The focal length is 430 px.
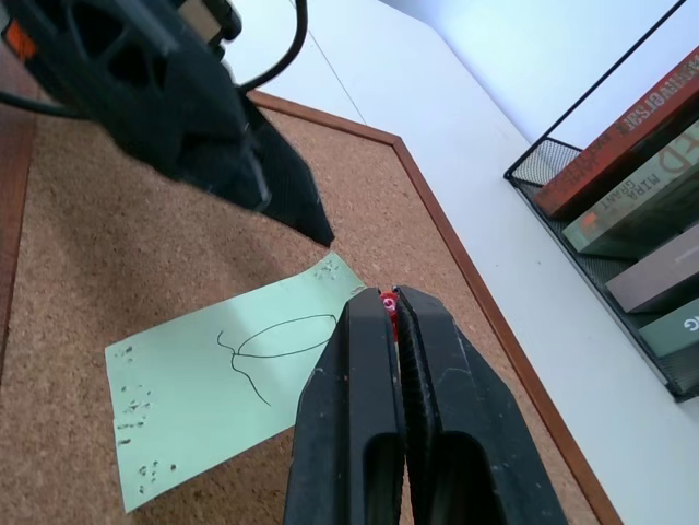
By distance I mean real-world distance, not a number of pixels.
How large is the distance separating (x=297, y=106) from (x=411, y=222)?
0.126 m

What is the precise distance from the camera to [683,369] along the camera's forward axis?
0.416 m

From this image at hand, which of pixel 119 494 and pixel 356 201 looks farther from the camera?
pixel 356 201

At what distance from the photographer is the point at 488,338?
27.8cm

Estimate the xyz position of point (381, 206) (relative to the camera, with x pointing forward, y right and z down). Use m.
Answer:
(0.311, 0.027, -0.041)

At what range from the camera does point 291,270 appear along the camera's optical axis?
22.4 centimetres

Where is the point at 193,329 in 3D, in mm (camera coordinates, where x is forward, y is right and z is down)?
(170, -59, 26)

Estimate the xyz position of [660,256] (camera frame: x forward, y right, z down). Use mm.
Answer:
(410, 305, -7)

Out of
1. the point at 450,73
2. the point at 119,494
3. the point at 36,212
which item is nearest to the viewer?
the point at 119,494

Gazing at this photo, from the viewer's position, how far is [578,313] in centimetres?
39.3

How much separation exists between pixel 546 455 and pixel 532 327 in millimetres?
119

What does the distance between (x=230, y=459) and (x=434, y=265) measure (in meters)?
0.192

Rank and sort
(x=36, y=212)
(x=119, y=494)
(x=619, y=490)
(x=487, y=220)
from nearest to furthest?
(x=119, y=494)
(x=36, y=212)
(x=619, y=490)
(x=487, y=220)

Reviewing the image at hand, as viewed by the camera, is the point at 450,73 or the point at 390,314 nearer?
the point at 390,314

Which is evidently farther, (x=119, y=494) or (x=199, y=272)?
(x=199, y=272)

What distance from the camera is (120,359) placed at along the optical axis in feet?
0.492

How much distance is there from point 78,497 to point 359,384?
112 mm

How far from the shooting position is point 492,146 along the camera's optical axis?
55.7cm

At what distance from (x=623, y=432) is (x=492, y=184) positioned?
10.77 inches

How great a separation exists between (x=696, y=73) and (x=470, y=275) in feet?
0.896

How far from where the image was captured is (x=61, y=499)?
122 mm

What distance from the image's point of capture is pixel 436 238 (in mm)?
322

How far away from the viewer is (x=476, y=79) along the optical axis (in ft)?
2.449
